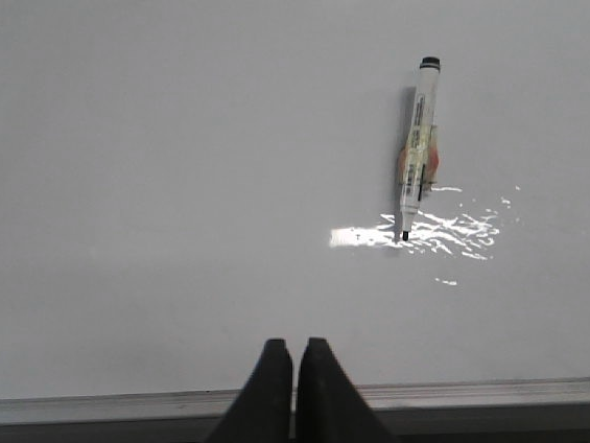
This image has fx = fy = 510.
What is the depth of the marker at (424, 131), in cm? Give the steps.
Physical size ≈ 13.7 cm
Edge pixels: (403, 239), (439, 60)
Apparent size = √((439 - 403)² + (239 - 60)²) = 183 px
Distance = focal length × physical size / apparent size = 510 × 13.7 / 183 = 38.2 cm
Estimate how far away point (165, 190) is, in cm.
39.8
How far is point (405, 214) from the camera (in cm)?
37.7
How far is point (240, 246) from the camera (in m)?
0.40
